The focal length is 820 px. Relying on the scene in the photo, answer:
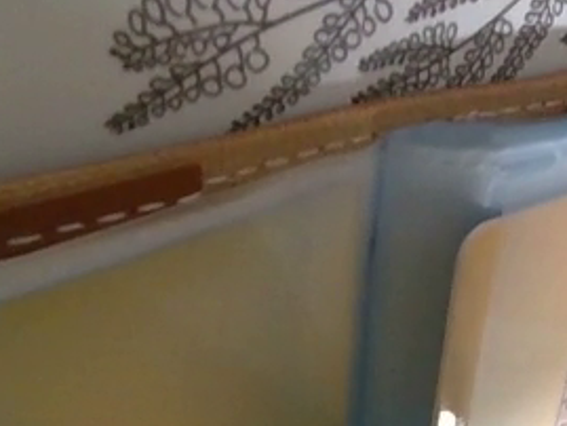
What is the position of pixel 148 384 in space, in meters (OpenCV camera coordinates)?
(-0.012, 0.015, 0.075)

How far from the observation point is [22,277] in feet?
0.213

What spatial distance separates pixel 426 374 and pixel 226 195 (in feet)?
0.102

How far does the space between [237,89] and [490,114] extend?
29mm

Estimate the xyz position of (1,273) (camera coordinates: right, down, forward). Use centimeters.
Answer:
(-2.1, 0.4, 6.4)

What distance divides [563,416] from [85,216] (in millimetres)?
69

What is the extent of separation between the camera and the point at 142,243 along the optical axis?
69 millimetres

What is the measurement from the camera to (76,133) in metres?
0.064

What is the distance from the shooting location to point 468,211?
0.078 meters

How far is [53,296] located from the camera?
67mm

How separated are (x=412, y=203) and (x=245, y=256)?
1.7cm

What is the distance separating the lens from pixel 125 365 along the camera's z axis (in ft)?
0.238

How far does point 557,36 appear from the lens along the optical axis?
0.084 m

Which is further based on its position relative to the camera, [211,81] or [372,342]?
[372,342]

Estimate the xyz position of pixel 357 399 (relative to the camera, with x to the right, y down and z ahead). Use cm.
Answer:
(0.8, 2.1, 9.0)

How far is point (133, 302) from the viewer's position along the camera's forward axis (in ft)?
0.232

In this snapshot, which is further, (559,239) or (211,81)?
(559,239)

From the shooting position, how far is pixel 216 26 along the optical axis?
0.065 metres

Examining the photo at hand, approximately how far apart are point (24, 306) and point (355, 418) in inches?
1.61

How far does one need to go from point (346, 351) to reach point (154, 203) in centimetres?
2.9
